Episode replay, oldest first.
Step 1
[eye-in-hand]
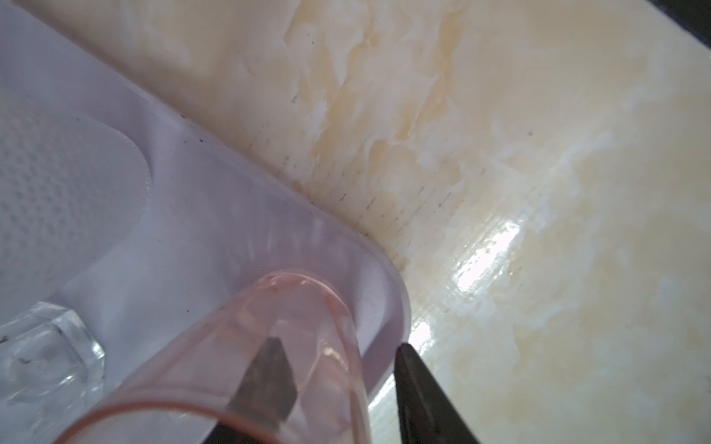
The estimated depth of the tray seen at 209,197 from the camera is 0.12m.
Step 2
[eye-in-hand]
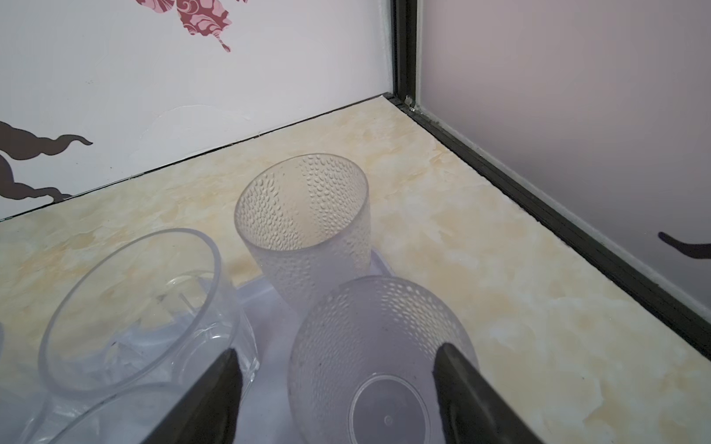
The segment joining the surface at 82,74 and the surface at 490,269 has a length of 0.52m.
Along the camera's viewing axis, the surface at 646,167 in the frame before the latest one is 0.12m out.
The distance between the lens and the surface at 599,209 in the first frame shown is 0.12m.
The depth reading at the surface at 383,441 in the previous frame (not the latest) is 0.15m.
